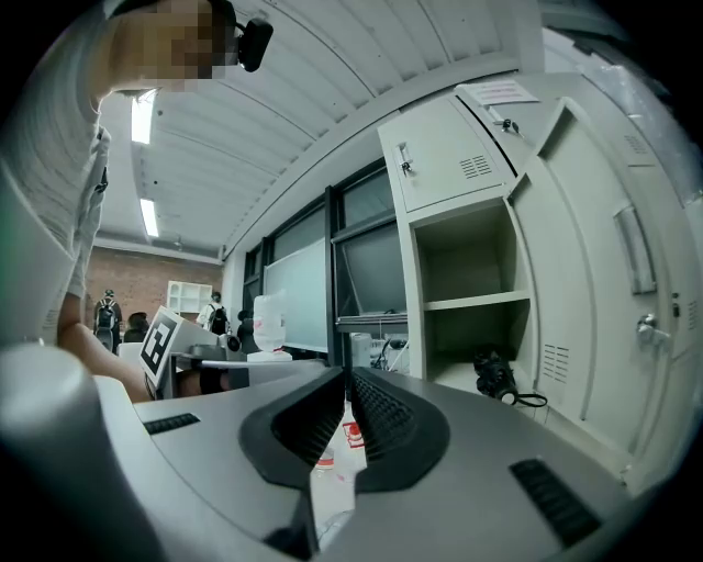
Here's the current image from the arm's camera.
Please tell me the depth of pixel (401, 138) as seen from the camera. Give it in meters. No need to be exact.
Depth: 0.43 m.

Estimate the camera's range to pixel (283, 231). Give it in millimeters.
Maybe 2459 mm.

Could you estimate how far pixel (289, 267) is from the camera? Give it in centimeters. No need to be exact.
I'd say 216 cm.

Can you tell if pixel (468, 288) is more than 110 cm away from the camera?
No

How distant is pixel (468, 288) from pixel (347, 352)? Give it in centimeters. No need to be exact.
The distance is about 123 cm.

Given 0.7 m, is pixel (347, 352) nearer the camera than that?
No

